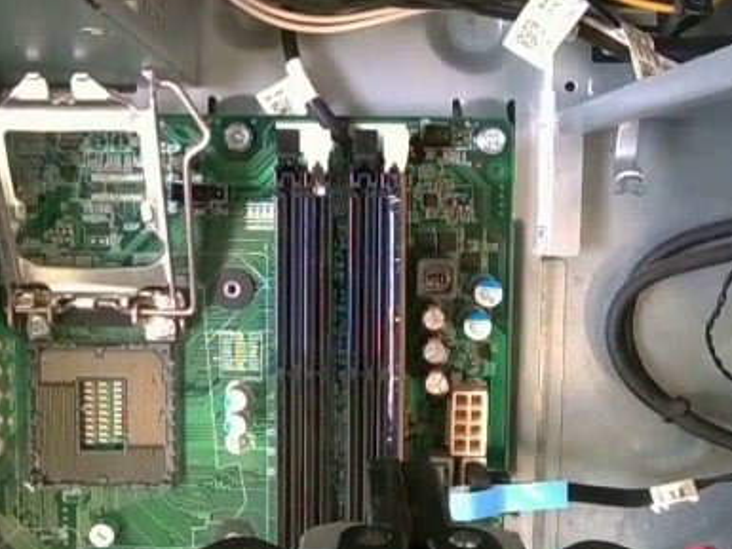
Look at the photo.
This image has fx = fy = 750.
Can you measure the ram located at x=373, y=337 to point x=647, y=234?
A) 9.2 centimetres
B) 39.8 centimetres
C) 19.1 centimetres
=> A
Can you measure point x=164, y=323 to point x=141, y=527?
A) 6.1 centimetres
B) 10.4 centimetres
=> A
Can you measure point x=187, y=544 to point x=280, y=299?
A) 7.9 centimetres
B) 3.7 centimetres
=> A
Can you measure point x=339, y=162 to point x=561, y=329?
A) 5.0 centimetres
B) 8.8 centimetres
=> B
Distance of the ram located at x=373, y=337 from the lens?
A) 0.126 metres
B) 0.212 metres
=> B
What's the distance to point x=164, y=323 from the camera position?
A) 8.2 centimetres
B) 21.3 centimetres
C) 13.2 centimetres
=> B
